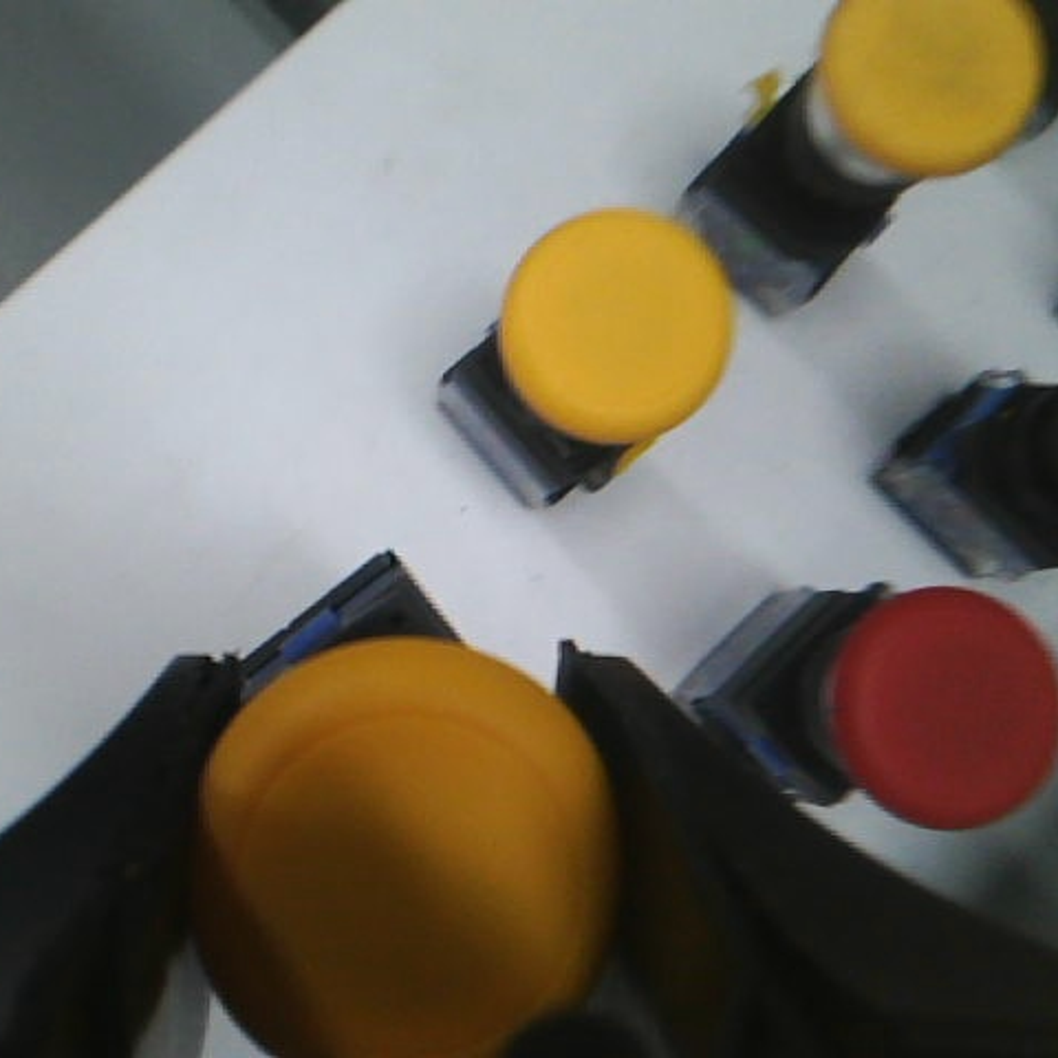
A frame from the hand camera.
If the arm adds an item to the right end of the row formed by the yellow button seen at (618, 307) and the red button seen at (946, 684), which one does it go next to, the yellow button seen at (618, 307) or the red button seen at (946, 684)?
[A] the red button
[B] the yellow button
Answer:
[A] the red button
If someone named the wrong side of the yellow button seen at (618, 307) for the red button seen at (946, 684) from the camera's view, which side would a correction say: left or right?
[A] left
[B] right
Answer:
[B] right
